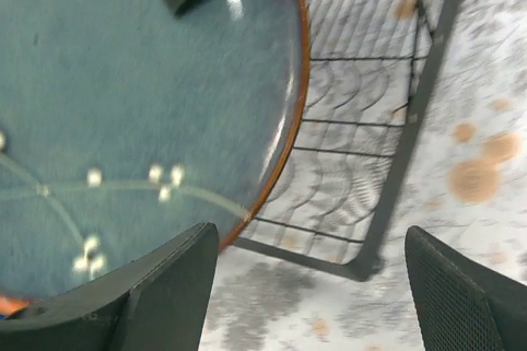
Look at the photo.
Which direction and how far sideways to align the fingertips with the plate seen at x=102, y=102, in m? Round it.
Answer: Left: 0.09 metres.
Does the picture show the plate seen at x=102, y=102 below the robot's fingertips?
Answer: No.
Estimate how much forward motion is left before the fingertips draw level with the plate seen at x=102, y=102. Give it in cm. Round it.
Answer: 6 centimetres.
